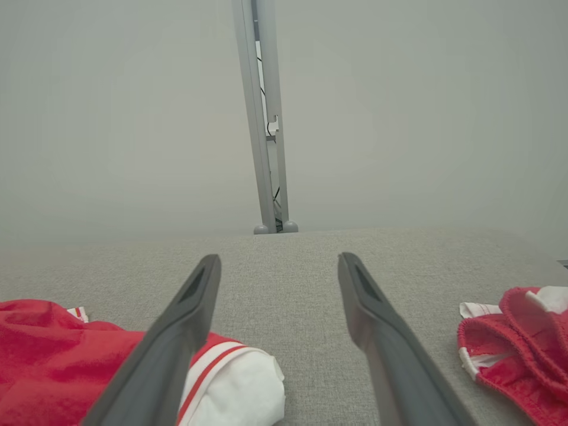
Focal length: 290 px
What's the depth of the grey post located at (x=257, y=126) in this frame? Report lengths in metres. 0.678 m
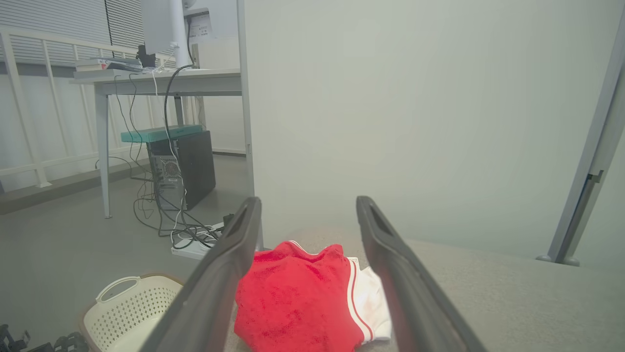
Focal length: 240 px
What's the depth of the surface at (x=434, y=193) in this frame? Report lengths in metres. 0.739 m
